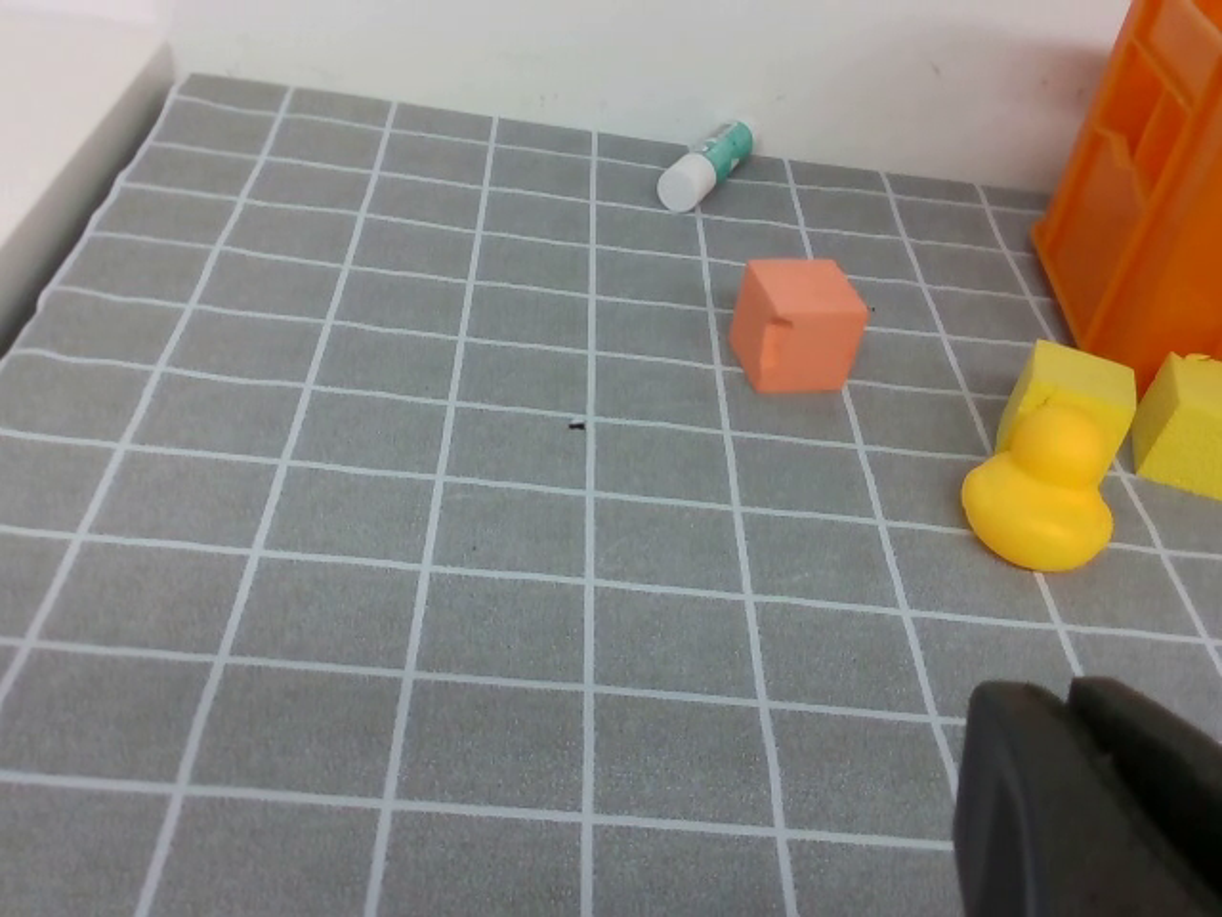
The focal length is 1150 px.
### How wide is the orange cube @ x=795, y=323 from the gripper's point of view?
0.052 m

### Let me check the distance from the orange cube @ x=795, y=323 to the duck @ x=1041, y=501.
0.106 m

### What's the camera depth reading for the duck @ x=1041, y=501?
0.379 m

### Who is nearer to the camera, the tube @ x=703, y=167 or the orange cube @ x=795, y=323?
the orange cube

### Could you tell me how far apart the tube @ x=703, y=167 and the crate @ x=1146, y=190 really are?
0.188 m

